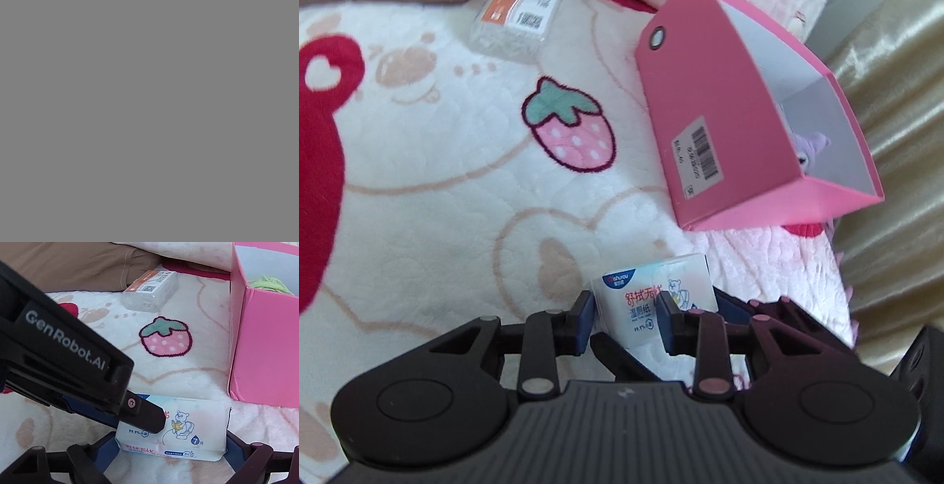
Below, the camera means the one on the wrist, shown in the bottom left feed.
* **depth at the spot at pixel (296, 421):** 14cm.
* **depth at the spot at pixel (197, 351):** 22cm.
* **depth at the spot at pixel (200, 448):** 11cm.
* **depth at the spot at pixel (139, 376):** 21cm.
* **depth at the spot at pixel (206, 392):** 18cm.
